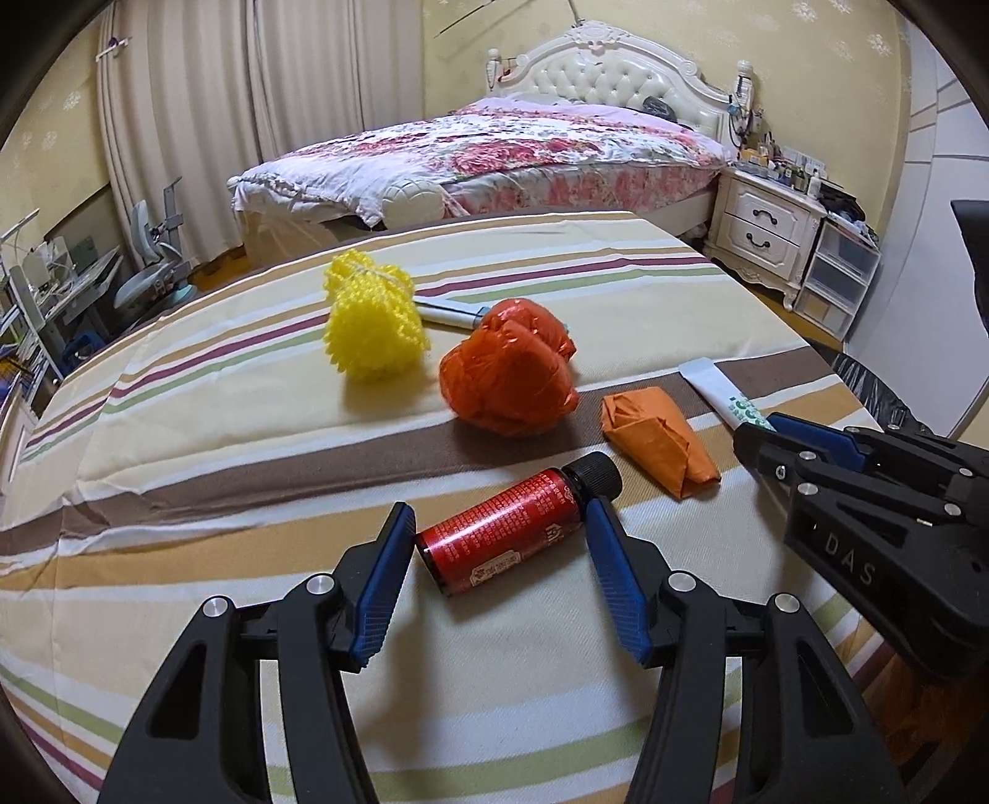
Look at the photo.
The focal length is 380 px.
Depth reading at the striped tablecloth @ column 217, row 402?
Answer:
approximately 18.1 cm
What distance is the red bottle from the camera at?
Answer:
approximately 10.8 cm
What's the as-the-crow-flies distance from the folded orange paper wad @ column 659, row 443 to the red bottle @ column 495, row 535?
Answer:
approximately 7.4 cm
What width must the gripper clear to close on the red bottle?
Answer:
approximately 2.3 cm
